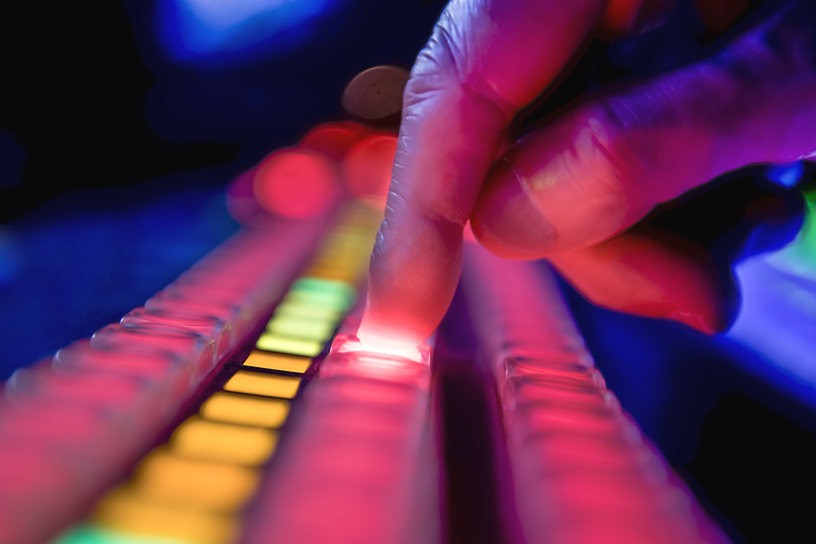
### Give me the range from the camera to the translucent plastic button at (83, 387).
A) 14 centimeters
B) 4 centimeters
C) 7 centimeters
C)

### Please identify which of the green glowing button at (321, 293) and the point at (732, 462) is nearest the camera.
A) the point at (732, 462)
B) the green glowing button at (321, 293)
A)

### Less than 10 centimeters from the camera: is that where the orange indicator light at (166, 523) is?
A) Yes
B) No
A)

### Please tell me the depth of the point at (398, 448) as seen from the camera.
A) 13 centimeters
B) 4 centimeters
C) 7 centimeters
C)

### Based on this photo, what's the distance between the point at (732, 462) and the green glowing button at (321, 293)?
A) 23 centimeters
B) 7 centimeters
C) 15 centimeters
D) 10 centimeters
B)

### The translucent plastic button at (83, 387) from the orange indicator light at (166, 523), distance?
2 centimeters

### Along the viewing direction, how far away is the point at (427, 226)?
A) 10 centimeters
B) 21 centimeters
A)

